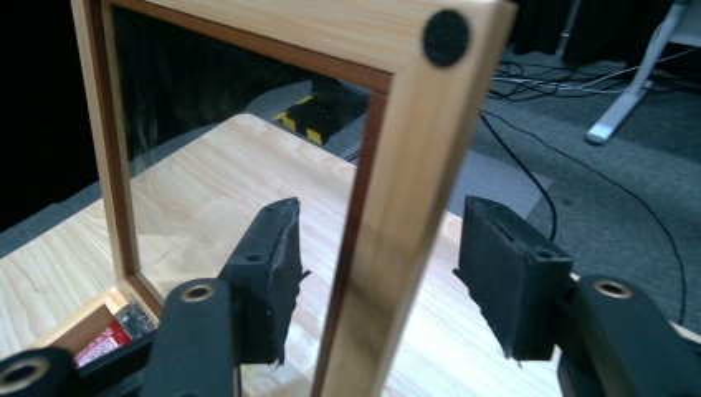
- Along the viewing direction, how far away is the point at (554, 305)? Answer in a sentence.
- The camera is 7.1 centimetres from the point at (554, 305).
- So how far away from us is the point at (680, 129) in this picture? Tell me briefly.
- Depth: 136.8 centimetres.
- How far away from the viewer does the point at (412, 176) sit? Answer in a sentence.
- The camera is 9.0 centimetres from the point at (412, 176).
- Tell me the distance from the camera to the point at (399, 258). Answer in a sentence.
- The depth is 9.8 centimetres.
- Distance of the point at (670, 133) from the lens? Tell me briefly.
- Somewhere near 136.4 centimetres.
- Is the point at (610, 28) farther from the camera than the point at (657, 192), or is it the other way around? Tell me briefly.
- The point at (610, 28), I'd say.
